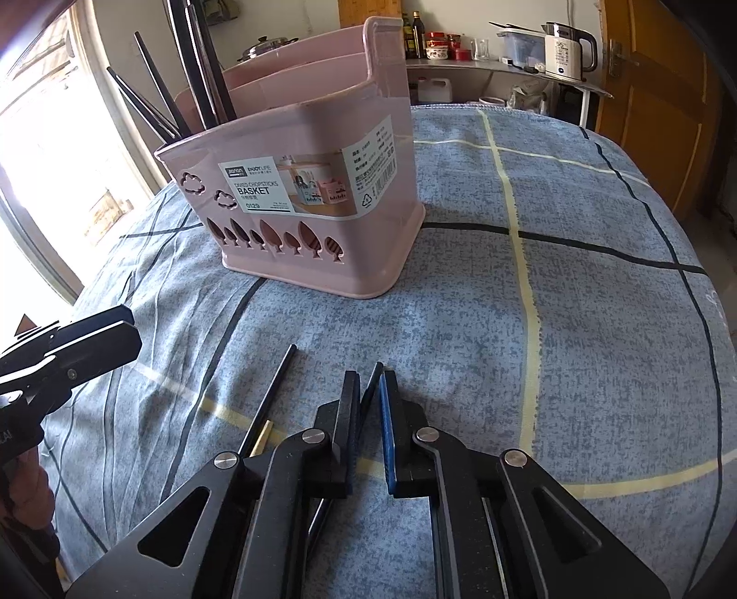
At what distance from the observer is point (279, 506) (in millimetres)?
51

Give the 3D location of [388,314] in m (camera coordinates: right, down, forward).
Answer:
(0.012, 0.002, 0.149)

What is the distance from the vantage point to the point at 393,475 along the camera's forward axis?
0.07 metres

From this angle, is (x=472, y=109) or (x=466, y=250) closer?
(x=466, y=250)

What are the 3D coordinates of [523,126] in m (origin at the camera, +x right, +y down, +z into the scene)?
(0.209, -0.244, 0.278)

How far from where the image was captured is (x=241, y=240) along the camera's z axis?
0.565ft

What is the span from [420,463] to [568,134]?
0.43 m

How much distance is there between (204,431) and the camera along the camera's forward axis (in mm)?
125

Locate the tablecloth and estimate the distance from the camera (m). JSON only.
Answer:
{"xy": [576, 332], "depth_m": 0.118}

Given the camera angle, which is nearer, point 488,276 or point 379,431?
point 379,431

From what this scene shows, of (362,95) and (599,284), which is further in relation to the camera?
(599,284)

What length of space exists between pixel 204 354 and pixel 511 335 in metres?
0.17

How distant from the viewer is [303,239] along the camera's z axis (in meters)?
0.15

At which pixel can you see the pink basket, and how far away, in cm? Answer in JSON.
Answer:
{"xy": [295, 193], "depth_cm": 11.7}

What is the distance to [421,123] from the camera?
0.31 m

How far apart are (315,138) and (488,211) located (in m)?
0.14

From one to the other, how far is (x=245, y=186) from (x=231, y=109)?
4.3cm

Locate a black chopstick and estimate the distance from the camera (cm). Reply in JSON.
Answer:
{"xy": [373, 384], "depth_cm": 12.7}

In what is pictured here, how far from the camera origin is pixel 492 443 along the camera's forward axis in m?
0.10

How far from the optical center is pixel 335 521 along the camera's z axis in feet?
0.31
